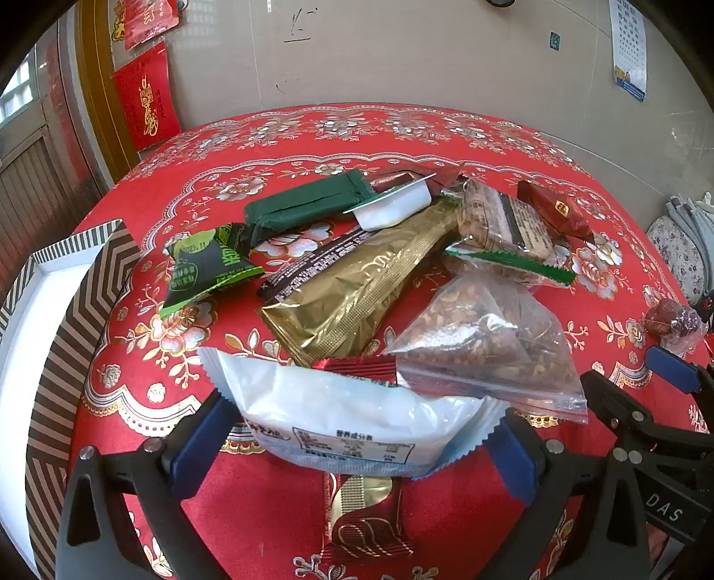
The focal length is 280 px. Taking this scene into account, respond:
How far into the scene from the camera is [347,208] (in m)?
0.18

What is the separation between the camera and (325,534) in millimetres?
75

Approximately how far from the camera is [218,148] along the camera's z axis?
313 mm

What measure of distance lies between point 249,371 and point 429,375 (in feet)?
0.23

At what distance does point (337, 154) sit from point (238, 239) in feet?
0.58

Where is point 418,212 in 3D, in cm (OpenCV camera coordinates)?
(3.8, -5.5, 14.9)

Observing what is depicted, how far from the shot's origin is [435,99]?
43.6cm

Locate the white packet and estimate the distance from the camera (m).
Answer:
(357, 428), 0.066 m

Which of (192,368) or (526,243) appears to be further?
(192,368)

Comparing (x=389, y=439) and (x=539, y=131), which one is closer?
(x=389, y=439)

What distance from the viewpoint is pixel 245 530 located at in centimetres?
7.7

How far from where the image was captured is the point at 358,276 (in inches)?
4.72

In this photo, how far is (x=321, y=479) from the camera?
9.3 cm

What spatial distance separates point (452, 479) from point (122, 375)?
0.591 ft

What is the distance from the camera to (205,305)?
0.472 ft

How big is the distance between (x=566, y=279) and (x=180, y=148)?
21.25 inches

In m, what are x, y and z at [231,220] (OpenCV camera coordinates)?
(-0.096, -0.068, 0.193)

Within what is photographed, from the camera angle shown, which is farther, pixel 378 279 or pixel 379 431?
pixel 378 279
